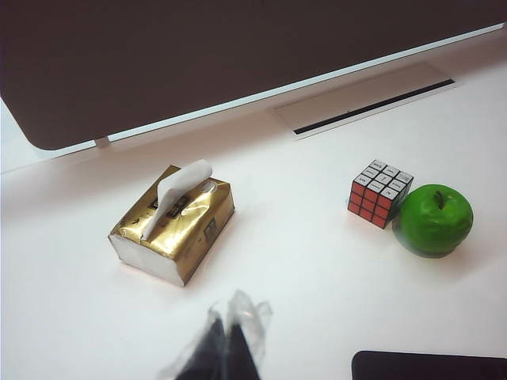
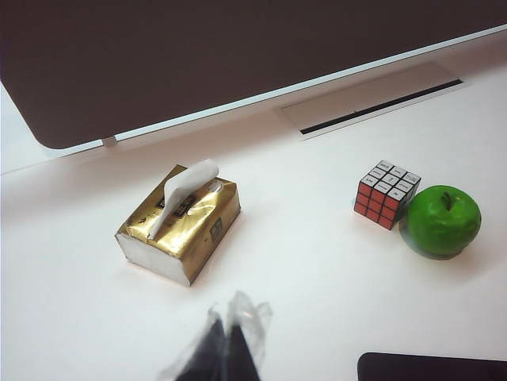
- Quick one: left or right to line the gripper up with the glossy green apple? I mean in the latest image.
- right
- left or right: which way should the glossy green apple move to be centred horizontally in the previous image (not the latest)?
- left
